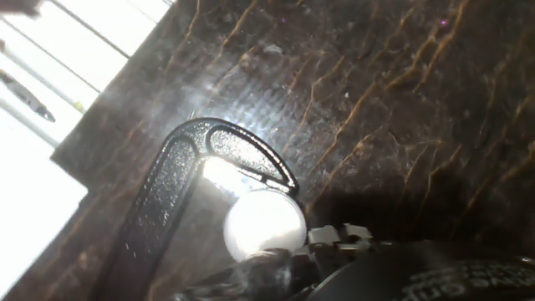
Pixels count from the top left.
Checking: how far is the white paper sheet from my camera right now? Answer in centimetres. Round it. 38
